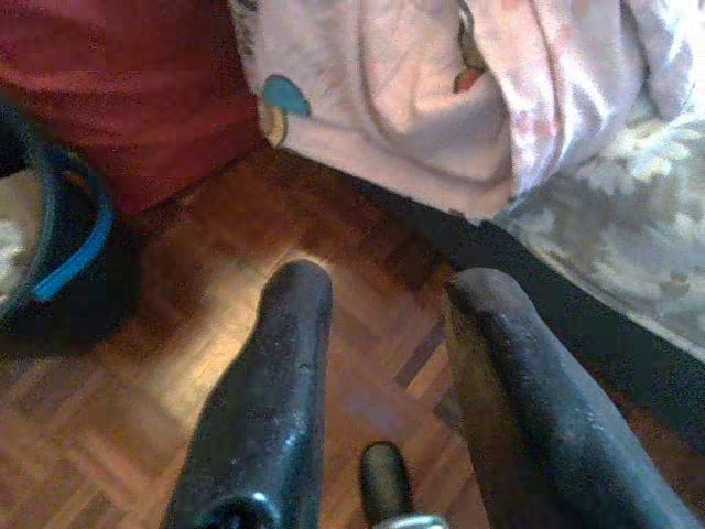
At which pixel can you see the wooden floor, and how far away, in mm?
(199, 365), 644 mm

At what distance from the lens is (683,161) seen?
28.8 cm

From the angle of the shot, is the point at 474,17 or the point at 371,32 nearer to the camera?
the point at 474,17

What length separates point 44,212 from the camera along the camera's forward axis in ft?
1.30

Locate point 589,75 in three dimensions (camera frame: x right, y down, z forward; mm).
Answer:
(136, -110, 255)

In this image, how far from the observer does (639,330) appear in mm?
433

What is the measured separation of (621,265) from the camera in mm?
366

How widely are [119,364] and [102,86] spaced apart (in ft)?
1.25

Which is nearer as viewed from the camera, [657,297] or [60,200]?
[657,297]

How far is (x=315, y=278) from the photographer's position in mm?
97

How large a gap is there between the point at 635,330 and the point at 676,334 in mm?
50

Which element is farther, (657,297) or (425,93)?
(657,297)

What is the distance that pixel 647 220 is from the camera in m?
0.32

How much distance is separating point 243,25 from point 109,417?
0.55m

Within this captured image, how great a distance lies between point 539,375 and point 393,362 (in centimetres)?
60.8

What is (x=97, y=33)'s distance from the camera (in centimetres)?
41.2

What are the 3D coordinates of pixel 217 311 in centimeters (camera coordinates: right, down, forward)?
(-20.9, 7.1, 66.1)

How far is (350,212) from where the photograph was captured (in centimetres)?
70.0
